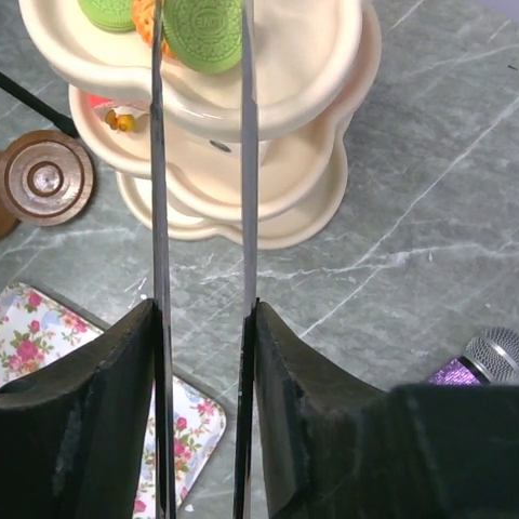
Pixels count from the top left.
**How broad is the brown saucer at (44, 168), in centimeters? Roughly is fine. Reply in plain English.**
I'd say 11 cm.

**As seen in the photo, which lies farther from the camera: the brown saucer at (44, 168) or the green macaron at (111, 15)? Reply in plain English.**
the brown saucer

